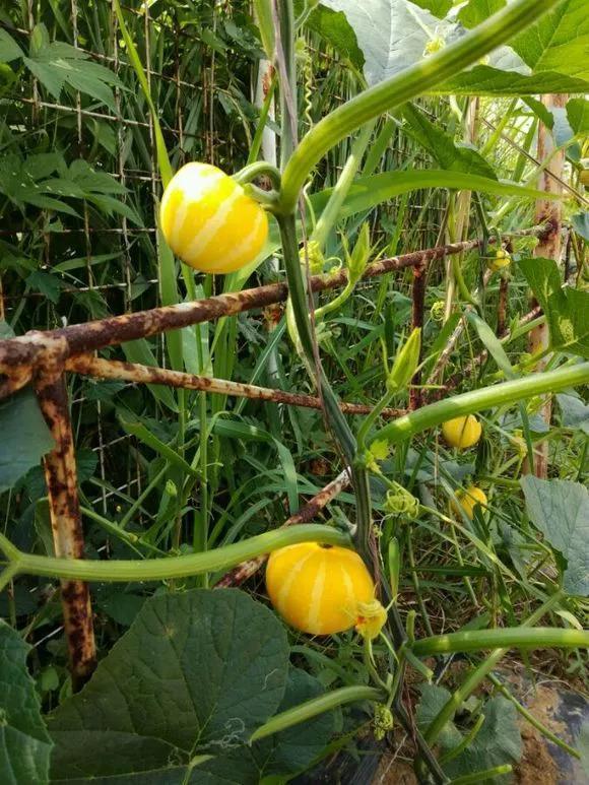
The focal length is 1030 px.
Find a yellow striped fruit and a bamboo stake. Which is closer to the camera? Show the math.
Yellow striped fruit: pixel (211, 219), depth ≈ 82.5 cm
Bamboo stake: pixel (547, 251), depth ≈ 210.3 cm
Compare the depths: 82.5 < 210.3
Closer: yellow striped fruit
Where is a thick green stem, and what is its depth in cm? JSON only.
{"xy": [174, 564], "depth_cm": 82.8}
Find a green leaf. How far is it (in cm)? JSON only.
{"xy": [416, 182], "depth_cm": 104.1}
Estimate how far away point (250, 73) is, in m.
1.89
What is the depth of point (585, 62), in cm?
94.0
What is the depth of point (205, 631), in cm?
84.4
